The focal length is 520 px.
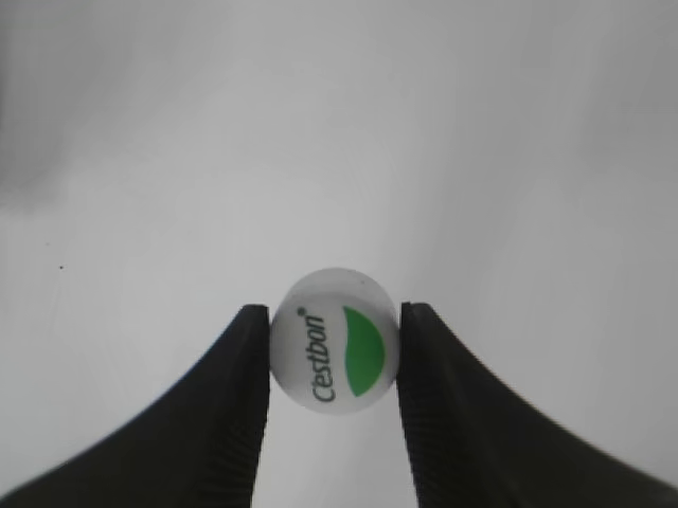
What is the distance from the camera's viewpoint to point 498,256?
0.276 metres

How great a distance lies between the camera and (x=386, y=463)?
0.318 meters

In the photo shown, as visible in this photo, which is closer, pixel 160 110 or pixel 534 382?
pixel 160 110

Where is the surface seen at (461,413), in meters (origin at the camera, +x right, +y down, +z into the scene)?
(0.017, 0.026, 0.076)

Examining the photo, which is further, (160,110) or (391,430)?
(391,430)

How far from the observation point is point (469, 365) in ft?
0.294

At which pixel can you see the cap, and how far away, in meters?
(334, 341), 0.119 meters

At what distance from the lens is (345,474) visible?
0.321 m

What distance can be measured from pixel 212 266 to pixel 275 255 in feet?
0.116

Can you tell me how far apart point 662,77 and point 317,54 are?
165mm

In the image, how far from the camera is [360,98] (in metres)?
0.254

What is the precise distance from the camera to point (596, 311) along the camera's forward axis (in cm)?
28.5

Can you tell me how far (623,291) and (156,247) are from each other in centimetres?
25.1

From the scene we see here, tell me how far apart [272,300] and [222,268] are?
32 millimetres

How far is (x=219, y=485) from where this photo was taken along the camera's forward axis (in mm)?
71

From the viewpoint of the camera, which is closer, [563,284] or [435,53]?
[435,53]

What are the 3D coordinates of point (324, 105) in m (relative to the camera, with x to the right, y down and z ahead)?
(-0.008, -0.063, 0.255)

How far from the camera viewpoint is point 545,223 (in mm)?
271
